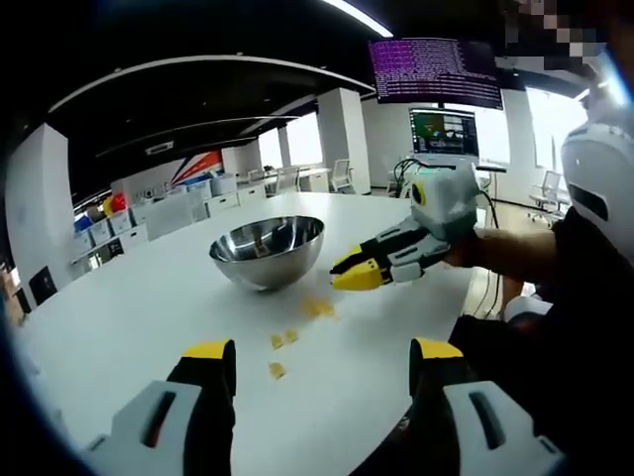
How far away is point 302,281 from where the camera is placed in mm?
369

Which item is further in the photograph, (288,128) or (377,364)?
(288,128)

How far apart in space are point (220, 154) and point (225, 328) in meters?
7.24

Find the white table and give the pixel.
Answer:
(119,317)

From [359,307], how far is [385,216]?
44.1 centimetres

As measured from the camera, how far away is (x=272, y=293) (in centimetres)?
34.3

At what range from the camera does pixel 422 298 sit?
27.3cm

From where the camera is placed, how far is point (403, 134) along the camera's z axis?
385.7cm

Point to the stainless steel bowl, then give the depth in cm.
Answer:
(267, 249), 39.2 cm

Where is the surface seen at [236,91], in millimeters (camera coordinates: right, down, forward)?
(-1725, -2948, 3071)

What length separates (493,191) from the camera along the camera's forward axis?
2.90 m

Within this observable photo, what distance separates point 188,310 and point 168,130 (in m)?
5.38

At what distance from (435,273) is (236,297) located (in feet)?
1.15

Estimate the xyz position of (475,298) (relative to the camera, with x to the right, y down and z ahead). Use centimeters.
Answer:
(105.3, 39.7, 114.8)

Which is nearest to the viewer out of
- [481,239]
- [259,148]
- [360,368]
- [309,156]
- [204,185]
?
[360,368]

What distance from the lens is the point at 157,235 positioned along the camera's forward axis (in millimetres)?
1038

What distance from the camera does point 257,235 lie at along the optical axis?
402 millimetres

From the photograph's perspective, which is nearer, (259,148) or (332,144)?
(332,144)

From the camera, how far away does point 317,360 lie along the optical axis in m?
0.21
